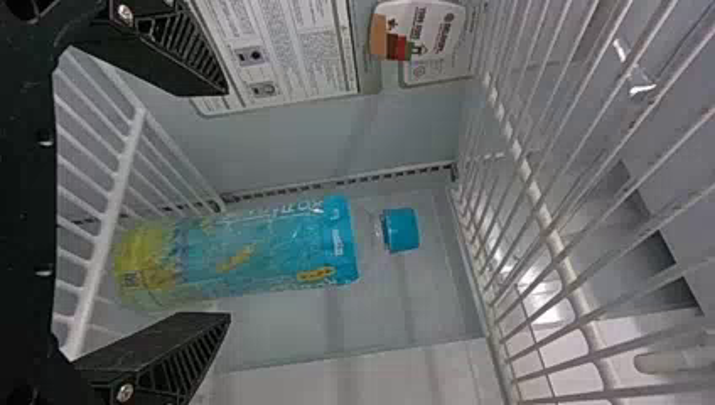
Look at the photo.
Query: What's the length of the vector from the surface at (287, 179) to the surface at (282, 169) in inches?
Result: 0.7 inches
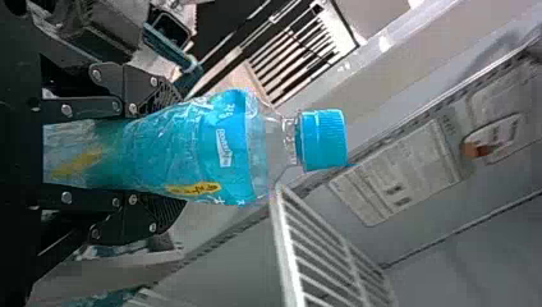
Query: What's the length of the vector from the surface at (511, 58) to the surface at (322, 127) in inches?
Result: 9.9 inches
